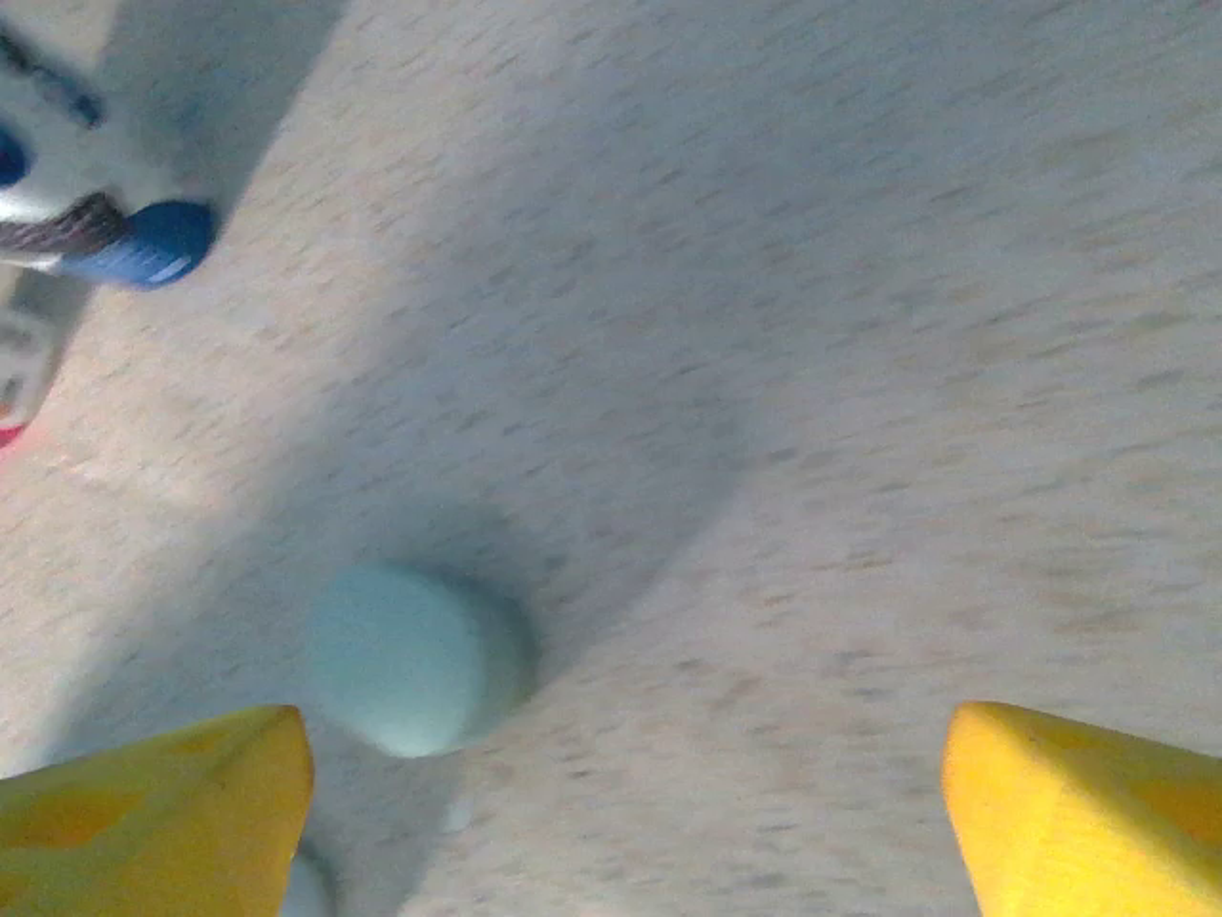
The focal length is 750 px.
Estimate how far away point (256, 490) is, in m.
0.25
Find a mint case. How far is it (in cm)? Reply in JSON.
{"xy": [411, 660], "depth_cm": 17.5}
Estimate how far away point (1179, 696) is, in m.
0.13
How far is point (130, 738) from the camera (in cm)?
25.8
